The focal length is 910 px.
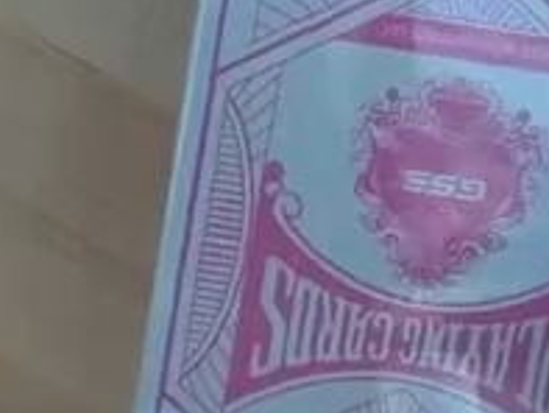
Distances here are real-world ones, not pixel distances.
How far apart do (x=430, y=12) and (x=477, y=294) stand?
34mm

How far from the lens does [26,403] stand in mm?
131

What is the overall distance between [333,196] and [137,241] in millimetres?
33

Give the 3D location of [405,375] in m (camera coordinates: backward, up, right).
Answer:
(-0.113, -0.020, 0.015)

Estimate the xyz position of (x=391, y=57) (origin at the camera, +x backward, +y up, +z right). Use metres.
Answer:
(-0.109, 0.018, 0.013)

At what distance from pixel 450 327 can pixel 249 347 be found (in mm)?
24

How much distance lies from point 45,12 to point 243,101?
0.035 meters

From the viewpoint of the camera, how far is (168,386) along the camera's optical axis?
0.113 m

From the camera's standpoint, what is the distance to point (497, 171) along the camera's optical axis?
0.360 ft

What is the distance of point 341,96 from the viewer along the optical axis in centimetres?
10.9

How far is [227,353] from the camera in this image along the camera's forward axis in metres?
0.112

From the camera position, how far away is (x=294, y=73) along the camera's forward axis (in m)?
0.109

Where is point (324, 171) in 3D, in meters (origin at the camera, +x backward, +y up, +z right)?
(-0.110, 0.004, 0.006)

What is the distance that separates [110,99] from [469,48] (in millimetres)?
49

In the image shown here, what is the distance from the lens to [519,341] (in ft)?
0.368

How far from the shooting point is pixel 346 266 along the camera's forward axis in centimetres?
11.1

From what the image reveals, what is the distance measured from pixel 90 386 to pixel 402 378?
0.046m

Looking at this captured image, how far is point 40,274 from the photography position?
5.06 inches
